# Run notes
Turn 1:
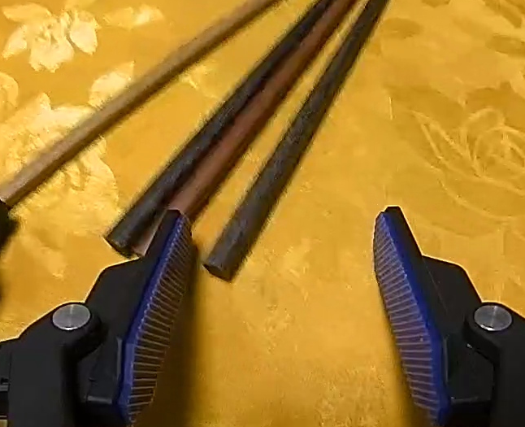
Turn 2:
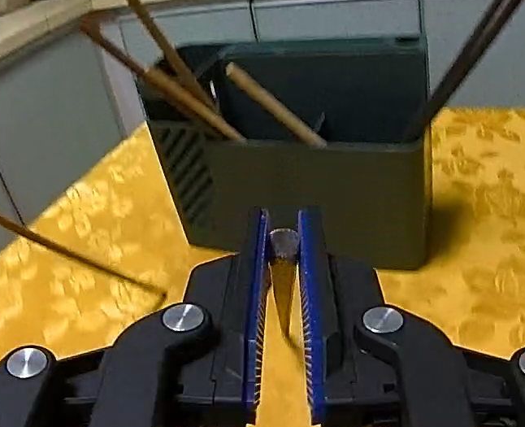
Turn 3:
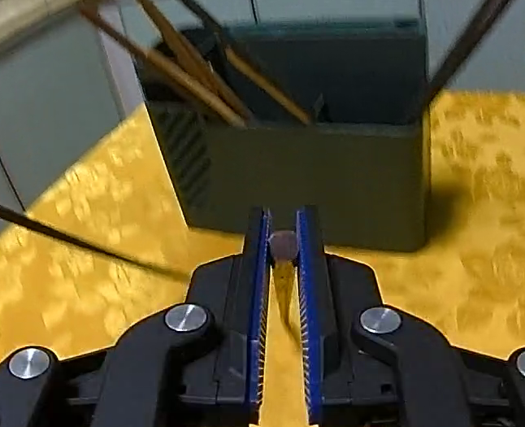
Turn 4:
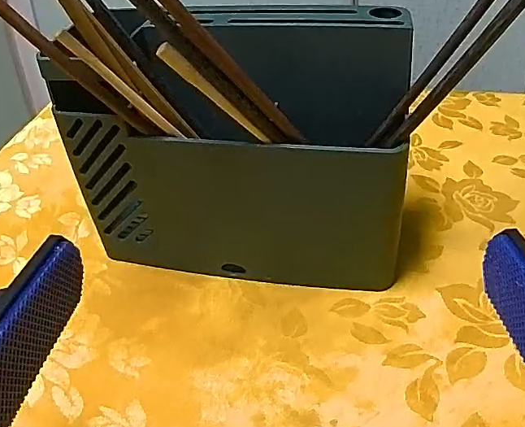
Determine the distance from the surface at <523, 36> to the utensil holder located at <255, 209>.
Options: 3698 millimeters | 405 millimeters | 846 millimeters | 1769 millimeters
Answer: 846 millimeters
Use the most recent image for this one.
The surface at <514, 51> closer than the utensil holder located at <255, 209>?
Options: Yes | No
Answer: No
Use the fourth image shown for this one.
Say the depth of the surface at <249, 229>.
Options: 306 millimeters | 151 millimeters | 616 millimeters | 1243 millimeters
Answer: 306 millimeters
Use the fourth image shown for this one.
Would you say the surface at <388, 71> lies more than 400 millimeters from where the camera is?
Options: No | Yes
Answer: No
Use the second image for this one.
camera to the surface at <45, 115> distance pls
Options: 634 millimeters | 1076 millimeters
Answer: 1076 millimeters
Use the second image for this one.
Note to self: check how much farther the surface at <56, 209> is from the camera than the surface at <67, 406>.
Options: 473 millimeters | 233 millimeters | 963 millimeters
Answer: 473 millimeters
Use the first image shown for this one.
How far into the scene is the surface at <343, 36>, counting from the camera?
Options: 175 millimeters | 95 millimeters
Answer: 175 millimeters
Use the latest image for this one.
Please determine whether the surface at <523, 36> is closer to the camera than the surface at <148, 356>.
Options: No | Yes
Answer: No
